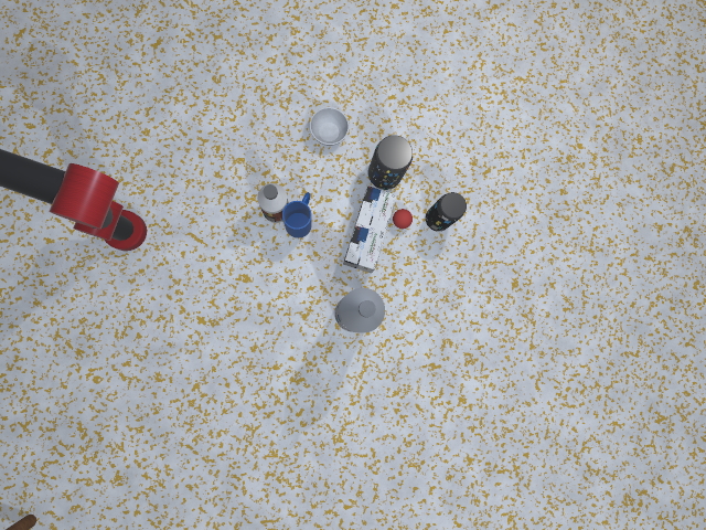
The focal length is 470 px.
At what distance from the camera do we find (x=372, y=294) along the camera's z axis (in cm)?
89.8

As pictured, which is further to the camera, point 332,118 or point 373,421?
point 332,118

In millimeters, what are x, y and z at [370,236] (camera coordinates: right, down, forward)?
(40, -66, 1096)

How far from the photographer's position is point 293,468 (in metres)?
1.081

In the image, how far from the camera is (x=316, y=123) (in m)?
1.178

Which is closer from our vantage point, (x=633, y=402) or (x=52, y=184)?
(x=52, y=184)

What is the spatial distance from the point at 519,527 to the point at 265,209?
0.952 m

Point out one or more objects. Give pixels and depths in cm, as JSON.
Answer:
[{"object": "bottle", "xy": [360, 310], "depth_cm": 83.1}, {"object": "mug", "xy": [298, 218], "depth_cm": 115.5}, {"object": "bowl", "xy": [329, 126], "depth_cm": 119.3}, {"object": "ball", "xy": [403, 219], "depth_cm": 113.2}]

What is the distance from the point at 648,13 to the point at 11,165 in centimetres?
158.5

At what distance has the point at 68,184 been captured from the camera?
67.7cm

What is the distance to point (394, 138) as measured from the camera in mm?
1050

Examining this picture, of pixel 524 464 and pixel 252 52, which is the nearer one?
pixel 524 464

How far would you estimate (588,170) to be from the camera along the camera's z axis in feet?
4.080

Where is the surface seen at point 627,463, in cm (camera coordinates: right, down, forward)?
(67.5, 48.7, 115.0)

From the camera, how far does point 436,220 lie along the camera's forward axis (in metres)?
1.106

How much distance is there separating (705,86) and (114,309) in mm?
1673

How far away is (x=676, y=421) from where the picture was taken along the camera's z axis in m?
1.175

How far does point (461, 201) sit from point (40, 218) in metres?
0.988
